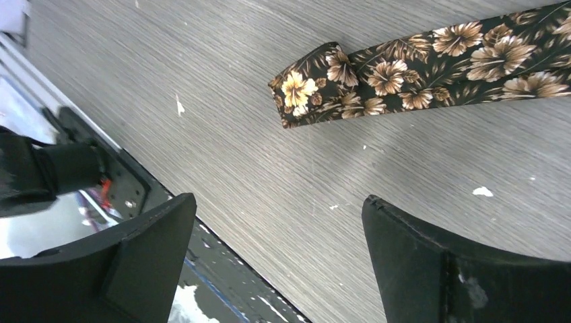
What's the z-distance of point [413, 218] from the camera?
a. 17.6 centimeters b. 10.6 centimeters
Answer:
b. 10.6 centimeters
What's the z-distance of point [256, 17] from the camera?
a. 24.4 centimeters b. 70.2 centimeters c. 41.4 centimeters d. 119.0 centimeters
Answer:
a. 24.4 centimeters
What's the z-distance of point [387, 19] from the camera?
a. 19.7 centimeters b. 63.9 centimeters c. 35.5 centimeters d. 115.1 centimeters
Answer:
a. 19.7 centimeters
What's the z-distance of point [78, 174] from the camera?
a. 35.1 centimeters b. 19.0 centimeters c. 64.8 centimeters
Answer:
a. 35.1 centimeters
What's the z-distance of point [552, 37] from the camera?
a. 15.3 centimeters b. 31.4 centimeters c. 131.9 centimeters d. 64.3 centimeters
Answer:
a. 15.3 centimeters
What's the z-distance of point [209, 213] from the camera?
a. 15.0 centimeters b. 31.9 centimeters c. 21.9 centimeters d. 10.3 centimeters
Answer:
b. 31.9 centimeters
